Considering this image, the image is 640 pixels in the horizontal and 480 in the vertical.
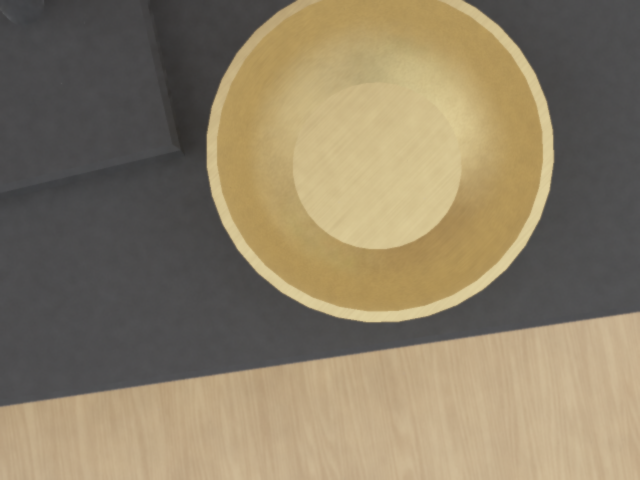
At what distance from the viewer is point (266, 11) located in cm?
40.8

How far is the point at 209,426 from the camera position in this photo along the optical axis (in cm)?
107.7

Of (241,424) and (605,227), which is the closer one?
(605,227)

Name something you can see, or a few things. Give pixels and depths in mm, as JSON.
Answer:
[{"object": "bowl", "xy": [380, 154], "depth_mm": 399}]

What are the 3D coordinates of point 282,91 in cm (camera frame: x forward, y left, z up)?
(39.3, 1.2, 4.6)

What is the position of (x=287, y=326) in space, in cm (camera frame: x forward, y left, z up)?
(39.8, 1.0, -2.7)

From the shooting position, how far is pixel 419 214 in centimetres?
39.6

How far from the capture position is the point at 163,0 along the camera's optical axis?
40.9 centimetres

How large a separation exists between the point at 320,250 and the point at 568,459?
0.731 meters

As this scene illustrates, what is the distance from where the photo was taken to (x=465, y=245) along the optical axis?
38.6cm

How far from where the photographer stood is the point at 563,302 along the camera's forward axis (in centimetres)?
39.7

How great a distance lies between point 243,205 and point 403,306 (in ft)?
0.188

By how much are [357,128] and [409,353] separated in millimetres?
696

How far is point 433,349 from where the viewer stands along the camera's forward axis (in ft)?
3.542

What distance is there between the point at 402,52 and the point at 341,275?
0.073 m

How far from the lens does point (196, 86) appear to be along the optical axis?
0.406 meters

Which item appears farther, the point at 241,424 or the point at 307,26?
the point at 241,424

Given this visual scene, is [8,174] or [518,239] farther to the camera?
[8,174]
